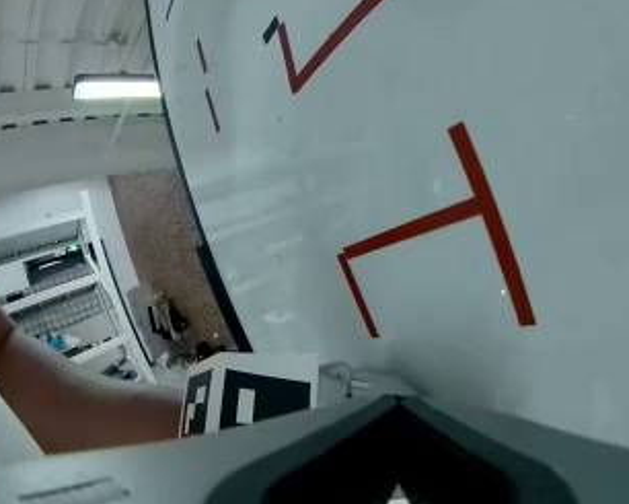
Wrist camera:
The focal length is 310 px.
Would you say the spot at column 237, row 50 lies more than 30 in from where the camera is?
No
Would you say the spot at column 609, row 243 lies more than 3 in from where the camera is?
Yes
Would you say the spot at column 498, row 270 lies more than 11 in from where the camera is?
No
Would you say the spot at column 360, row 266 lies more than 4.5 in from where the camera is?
Yes
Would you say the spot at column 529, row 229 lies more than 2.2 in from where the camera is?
Yes
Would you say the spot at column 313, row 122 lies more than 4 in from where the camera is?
Yes
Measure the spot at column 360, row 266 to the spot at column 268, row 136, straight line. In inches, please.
6.3 in
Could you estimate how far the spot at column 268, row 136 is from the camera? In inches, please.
11.9 in
